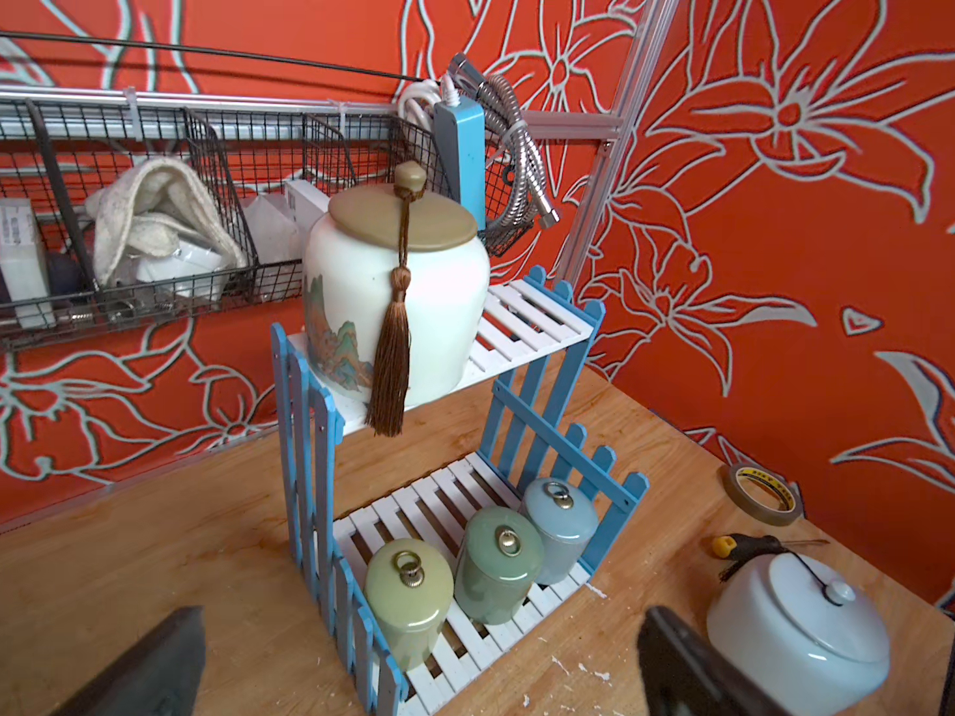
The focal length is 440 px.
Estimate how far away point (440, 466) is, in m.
0.641
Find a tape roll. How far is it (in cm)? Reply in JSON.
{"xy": [776, 516], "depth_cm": 63.3}
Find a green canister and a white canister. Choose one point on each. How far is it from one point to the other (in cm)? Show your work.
Green canister: at (502, 552), depth ≈ 41.6 cm
White canister: at (797, 628), depth ≈ 40.7 cm
Gap across the image ≈ 28.0 cm
Depth gap = 41.6 − 40.7 = 0.9 cm
Total distance = √(gap across the image² + depth gap²) = √(28.0² + 0.9²) = 28.0 cm
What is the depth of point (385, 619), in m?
0.365
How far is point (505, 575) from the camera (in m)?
0.408
